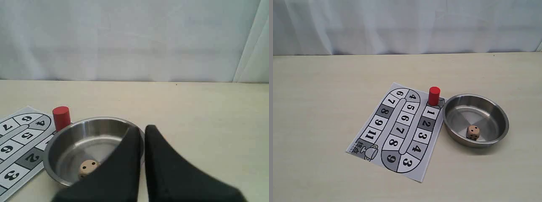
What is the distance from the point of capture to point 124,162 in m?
0.077

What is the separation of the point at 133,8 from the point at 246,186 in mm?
524

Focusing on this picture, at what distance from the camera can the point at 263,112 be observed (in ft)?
1.823

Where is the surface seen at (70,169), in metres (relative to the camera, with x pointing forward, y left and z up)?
(0.372, 0.113, -0.137)

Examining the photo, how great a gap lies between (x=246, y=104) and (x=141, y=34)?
37.3 centimetres

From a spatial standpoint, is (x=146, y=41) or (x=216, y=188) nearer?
(x=216, y=188)

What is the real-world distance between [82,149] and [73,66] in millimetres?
372

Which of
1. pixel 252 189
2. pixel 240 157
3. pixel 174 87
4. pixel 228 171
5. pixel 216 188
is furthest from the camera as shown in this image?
pixel 174 87

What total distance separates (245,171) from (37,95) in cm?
56.6

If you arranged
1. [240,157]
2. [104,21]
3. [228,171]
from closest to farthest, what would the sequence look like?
[228,171]
[240,157]
[104,21]

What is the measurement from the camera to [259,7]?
611 millimetres

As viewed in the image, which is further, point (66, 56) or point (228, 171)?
point (66, 56)

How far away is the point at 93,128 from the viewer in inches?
17.47

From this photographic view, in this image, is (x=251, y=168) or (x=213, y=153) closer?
(x=251, y=168)

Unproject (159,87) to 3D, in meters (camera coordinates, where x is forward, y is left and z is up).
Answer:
(0.691, -0.086, 0.020)

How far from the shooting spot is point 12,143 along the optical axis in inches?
17.25

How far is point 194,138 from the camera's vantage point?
0.454 m

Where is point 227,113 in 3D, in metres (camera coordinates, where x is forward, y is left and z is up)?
(0.548, -0.245, -0.055)

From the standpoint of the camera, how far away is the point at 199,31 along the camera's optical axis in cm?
65.1

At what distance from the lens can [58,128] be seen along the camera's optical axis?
17.93 inches

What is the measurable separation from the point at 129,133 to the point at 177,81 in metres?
0.649

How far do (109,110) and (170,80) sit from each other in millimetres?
279

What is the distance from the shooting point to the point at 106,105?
0.579 m
